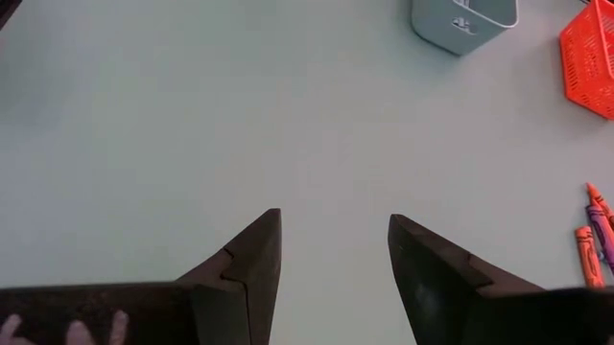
- Suppose a half-photo thumbnail must exclude the orange crayon at (591, 268). Which half, right or left, should it show?
= left
- With the camera turning rightward, would whatever is at the centre of the current view leave the shot later or earlier than the purple crayon at (598, 217)?
= earlier
